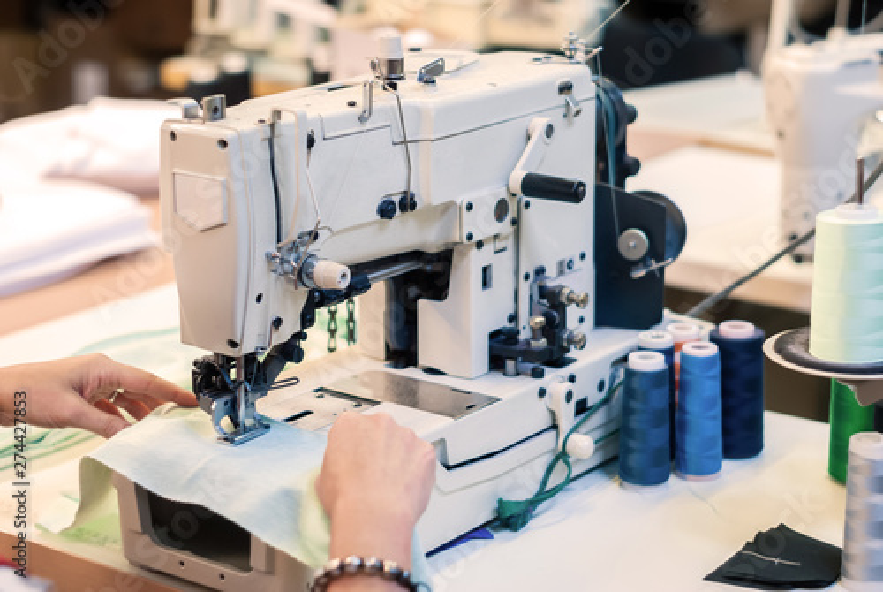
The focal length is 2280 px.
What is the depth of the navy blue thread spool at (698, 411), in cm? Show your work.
Endpoints: (699, 341), (698, 479)
True size ≈ 12.0 cm
Size in pixels = √((699 − 698)² + (479 − 341)²) = 138 px
Distance = focal length × true size / size in pixels = 2280 × 12.0 / 138 = 198.3 cm
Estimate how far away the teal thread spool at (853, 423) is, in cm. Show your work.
Endpoints: (846, 384), (843, 484)
True size ≈ 8.7 cm
Size in pixels = √((846 − 843)² + (484 − 384)²) = 100 px
Distance = focal length × true size / size in pixels = 2280 × 8.7 / 100 = 198.4 cm
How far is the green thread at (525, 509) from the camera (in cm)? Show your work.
Endpoints: (623, 382), (497, 509)
True size ≈ 15.1 cm
Size in pixels = √((623 − 497)² + (509 − 382)²) = 179 px
Distance = focal length × true size / size in pixels = 2280 × 15.1 / 179 = 192.3 cm
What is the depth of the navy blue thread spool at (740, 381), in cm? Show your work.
Endpoints: (737, 320), (737, 459)
True size ≈ 12.4 cm
Size in pixels = 459 − 320 = 139 px
Distance = focal length × true size / size in pixels = 2280 × 12.4 / 139 = 203.4 cm
